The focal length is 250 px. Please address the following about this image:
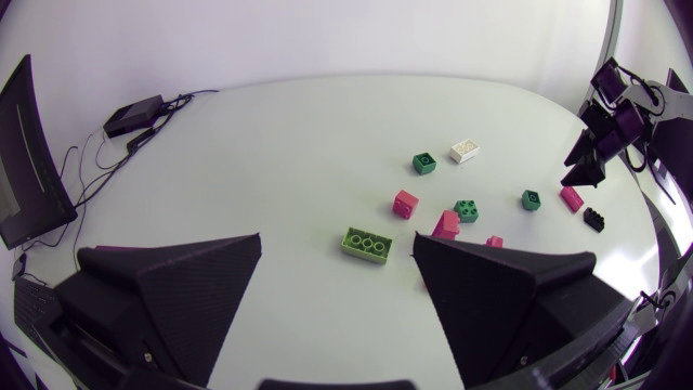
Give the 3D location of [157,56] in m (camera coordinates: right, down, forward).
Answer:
(-0.584, -0.392, 0.583)

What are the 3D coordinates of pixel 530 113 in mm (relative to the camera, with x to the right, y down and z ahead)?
(633, -204, 593)

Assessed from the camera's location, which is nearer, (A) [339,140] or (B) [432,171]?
(B) [432,171]

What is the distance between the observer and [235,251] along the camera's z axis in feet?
0.282

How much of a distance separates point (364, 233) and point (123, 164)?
0.641 m

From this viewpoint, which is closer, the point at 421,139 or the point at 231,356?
the point at 231,356

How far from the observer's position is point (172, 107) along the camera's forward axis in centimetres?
65.2

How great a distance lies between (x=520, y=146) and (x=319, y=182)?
49.0 centimetres

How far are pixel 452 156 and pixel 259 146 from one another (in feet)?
1.285

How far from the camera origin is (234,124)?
56.1 cm

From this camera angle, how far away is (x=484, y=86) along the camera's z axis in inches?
27.69

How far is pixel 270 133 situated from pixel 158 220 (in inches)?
11.74

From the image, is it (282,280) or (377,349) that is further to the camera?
(282,280)

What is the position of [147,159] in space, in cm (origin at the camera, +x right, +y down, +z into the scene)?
(-47.1, -4.1, 48.8)

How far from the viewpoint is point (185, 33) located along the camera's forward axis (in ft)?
1.826

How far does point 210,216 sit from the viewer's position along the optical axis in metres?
0.373

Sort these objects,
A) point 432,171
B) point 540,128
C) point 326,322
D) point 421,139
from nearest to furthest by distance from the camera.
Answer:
1. point 326,322
2. point 432,171
3. point 421,139
4. point 540,128

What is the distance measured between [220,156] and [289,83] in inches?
13.45

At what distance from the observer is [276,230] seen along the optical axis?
1.161ft

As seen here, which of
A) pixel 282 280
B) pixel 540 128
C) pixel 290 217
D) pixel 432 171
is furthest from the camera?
pixel 540 128

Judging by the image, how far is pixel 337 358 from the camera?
0.745ft

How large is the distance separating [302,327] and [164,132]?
0.622 meters

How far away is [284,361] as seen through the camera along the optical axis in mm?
223
